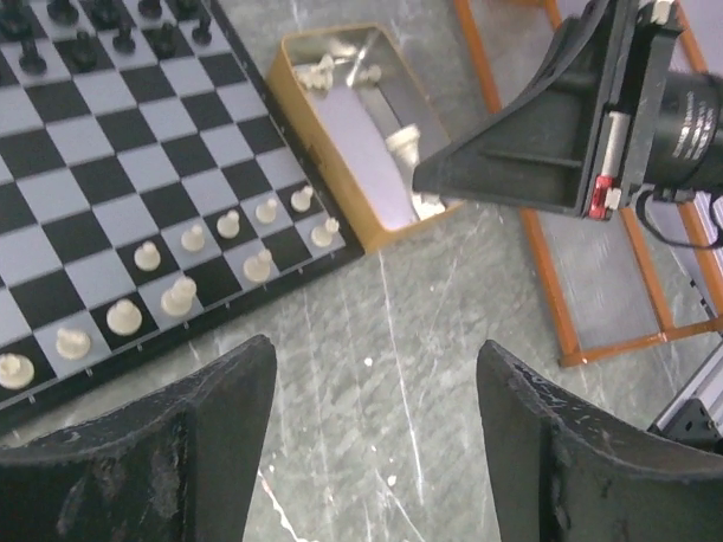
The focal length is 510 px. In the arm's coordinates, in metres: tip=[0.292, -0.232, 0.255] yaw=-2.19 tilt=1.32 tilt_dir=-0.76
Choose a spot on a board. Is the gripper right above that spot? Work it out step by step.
Board: at (66, 165)
Where the gripper would land: (220, 430)
Error right in the picture ≈ -0.127 m
Error up in the picture ≈ 0.164 m
Picture right, in the arm's axes = (cos(yaw), sin(yaw)) = (cos(-2.19), sin(-2.19)) = (-0.580, -0.814)
Picture up, in the arm's axes = (-sin(yaw), cos(yaw)) = (0.814, -0.580)
Move = error right * picture right + error up * picture up = -0.127 * (-0.580, -0.814) + 0.164 * (0.814, -0.580) = (0.207, 0.008) m
Goal = tip + move = (0.292, -0.232) + (0.207, 0.008) = (0.499, -0.224) m
Distance to move = sqrt(0.207^2 + 0.008^2) = 0.207 m
Lined up (within 0.02 m)? 0.207 >= 0.02, so no
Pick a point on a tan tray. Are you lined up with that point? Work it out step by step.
Tan tray: at (346, 117)
Where the gripper would land: (220, 430)
Error right in the picture ≈ 0.076 m
Error up in the picture ≈ 0.295 m
Picture right, in the arm's axes = (cos(yaw), sin(yaw)) = (cos(-2.19), sin(-2.19)) = (-0.580, -0.814)
Picture up, in the arm's axes = (-sin(yaw), cos(yaw)) = (0.814, -0.580)
Move = error right * picture right + error up * picture up = 0.076 * (-0.580, -0.814) + 0.295 * (0.814, -0.580) = (0.196, -0.233) m
Goal = tip + move = (0.292, -0.232) + (0.196, -0.233) = (0.488, -0.465) m
Distance to move = sqrt(0.196^2 + (-0.233)^2) = 0.304 m
Lined up (within 0.02 m)? 0.304 >= 0.02, so no
